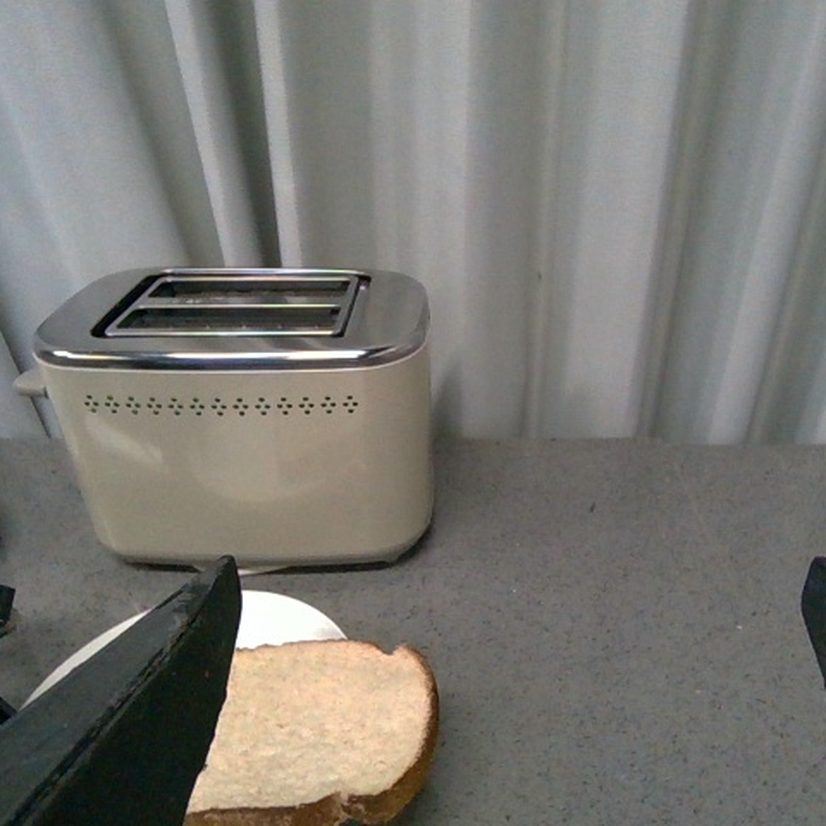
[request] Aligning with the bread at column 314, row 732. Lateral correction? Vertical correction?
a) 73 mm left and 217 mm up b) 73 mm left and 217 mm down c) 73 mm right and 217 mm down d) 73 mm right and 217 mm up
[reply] b
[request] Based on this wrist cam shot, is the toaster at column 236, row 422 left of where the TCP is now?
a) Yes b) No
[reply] a
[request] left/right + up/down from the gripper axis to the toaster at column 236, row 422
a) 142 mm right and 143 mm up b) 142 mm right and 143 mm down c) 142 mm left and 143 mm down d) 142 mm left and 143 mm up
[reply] c
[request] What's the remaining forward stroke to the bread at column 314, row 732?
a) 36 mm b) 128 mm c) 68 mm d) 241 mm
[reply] b
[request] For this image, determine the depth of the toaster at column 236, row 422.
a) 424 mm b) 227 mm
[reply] a
